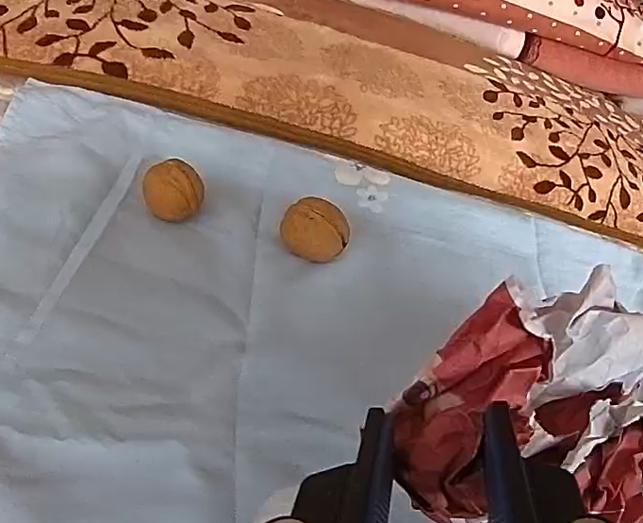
Q1. How far does the point at column 250, row 380 sit from the light blue cloth at column 106, row 370?
A1. Approx. 6.6 centimetres.

Q2. I want to know how far the light blue cloth at column 106, row 370 is from the camera.
A2. Approx. 24.0 centimetres.

Q3. Which would the camera see as farther away: the point at column 6, row 306 or the point at column 543, row 59?
A3. The point at column 543, row 59.

Q4. If you measured straight from the point at column 6, row 306 to the point at column 404, row 158 with a ruler, what would you get?
A4. Approx. 36.6 centimetres.

Q5. Next: the point at column 303, row 399 or the point at column 219, row 512, which is closer to the camera?
A5. The point at column 219, row 512.

Q6. Tell me if the point at column 250, row 380 is nearer to the camera than 17 centimetres. Write 1 for yes and 0 for no.
A6. 0

Q7. How far into the scene is the point at column 404, row 158, counting from the camera?
A7. Approx. 51.0 centimetres.

